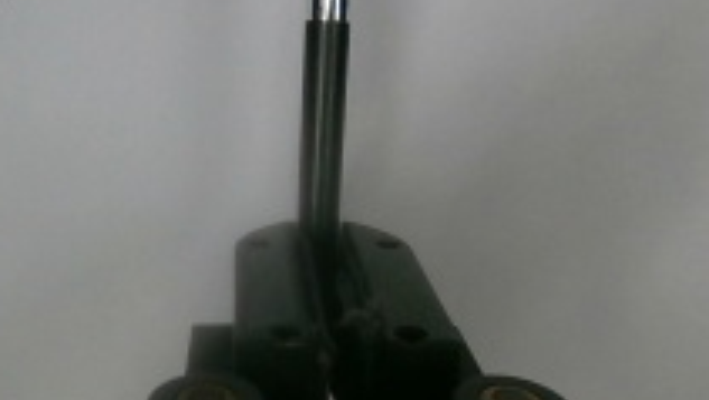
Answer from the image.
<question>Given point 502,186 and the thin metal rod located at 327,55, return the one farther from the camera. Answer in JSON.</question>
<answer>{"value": "point 502,186"}</answer>
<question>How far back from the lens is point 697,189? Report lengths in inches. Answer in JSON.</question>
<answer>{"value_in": 5.5}</answer>
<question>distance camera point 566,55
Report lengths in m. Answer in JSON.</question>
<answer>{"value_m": 0.131}</answer>
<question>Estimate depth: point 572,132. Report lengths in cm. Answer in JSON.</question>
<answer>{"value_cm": 13.3}</answer>
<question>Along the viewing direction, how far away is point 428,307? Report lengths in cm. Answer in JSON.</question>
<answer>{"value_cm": 8.3}</answer>
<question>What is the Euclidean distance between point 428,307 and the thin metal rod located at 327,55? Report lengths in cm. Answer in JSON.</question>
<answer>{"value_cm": 3.5}</answer>
